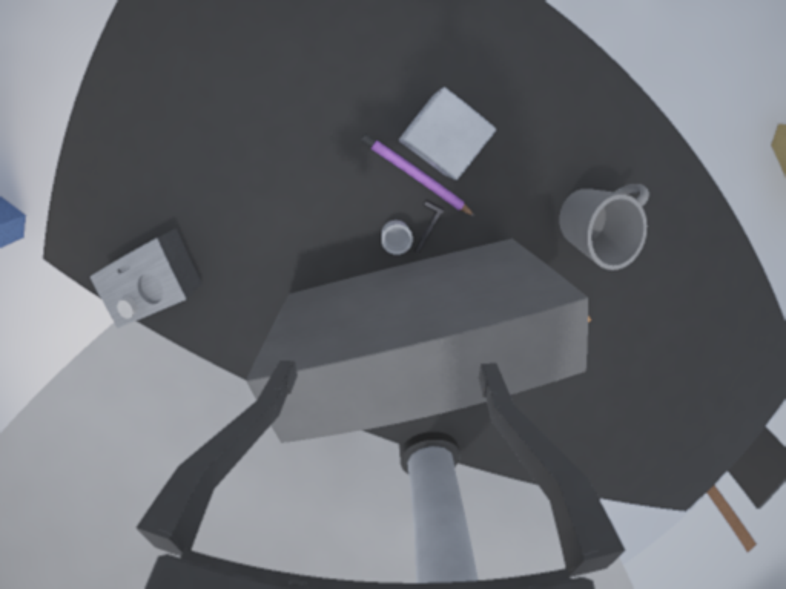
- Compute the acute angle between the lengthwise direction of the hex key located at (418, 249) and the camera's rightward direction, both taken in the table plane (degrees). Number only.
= 63
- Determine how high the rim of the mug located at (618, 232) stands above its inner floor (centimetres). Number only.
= 6.9
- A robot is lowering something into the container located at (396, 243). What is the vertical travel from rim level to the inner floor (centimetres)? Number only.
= 2.0
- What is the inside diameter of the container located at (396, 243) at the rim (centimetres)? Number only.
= 2.6
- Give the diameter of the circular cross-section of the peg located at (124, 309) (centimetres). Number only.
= 2.3
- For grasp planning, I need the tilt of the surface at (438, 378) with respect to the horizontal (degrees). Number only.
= 0
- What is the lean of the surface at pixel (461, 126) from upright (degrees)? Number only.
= 90
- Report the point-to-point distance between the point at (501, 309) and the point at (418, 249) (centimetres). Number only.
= 14.9
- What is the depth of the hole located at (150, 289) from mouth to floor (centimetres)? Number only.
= 0.8
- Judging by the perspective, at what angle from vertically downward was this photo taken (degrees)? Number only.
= 23
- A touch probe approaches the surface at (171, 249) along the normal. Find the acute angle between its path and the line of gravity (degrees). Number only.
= 89
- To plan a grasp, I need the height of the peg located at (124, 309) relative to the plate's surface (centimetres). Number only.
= 1.1
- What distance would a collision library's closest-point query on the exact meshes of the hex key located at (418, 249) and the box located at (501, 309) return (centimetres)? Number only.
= 0.9
